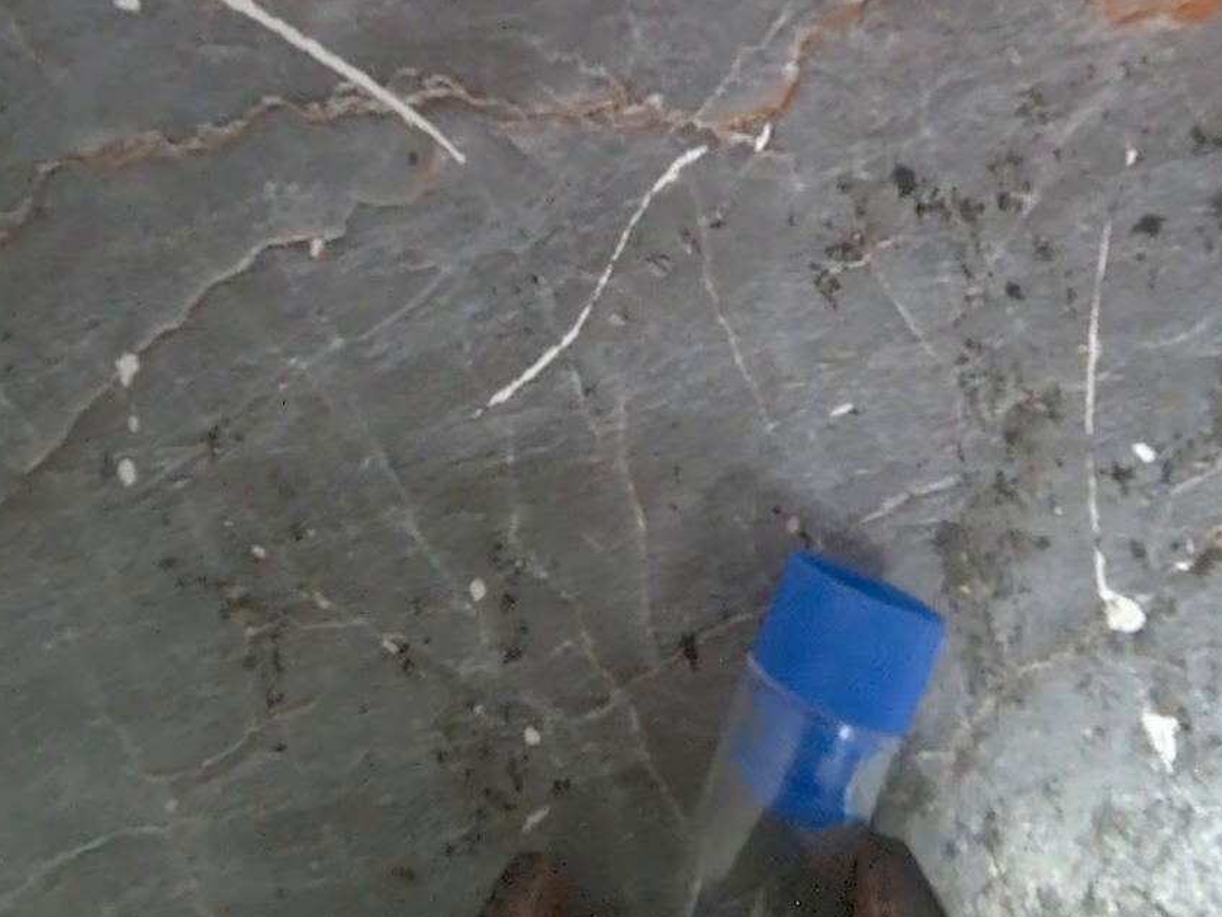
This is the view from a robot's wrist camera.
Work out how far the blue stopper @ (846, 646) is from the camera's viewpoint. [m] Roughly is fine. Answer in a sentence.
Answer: The distance from the camera to the blue stopper @ (846, 646) is 0.09 m.
